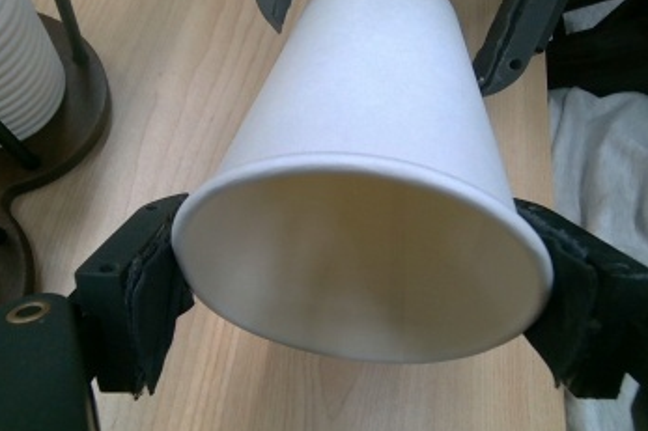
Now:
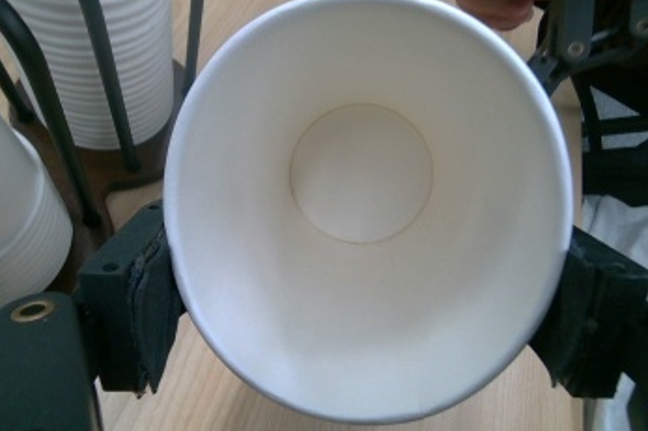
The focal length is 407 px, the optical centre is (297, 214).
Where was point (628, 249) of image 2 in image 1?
[596, 150]
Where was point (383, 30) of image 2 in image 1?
out of view
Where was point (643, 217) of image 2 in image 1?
[612, 107]
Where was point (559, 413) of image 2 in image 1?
hidden
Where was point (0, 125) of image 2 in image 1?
out of view
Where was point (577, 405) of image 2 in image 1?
hidden
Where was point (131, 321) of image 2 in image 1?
on the gripper
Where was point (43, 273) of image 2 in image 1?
out of view
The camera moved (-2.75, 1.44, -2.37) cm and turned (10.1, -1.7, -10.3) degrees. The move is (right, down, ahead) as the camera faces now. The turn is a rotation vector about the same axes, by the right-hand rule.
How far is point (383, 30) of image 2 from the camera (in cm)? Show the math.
Same point in image 1: out of view, so can't triangulate
Estimated depth ~ 8.1 cm
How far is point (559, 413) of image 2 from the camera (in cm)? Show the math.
Same point in image 1: hidden, so can't triangulate
Estimated depth ~ 22.7 cm
